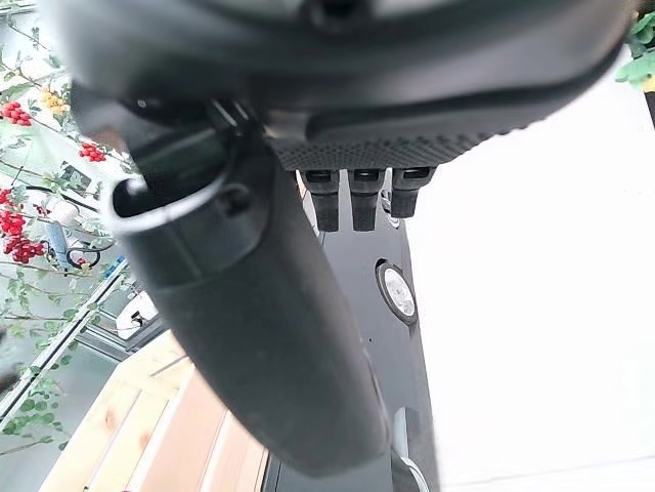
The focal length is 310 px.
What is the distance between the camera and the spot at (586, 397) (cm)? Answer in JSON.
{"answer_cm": 49.8}
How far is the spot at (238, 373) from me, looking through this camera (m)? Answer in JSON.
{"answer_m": 0.065}
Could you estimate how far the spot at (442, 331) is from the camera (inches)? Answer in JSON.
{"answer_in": 31.0}
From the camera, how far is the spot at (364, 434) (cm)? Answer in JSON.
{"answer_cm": 8.4}
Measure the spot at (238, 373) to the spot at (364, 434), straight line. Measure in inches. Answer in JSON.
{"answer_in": 1.7}
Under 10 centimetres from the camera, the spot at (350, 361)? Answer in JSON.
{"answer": true}
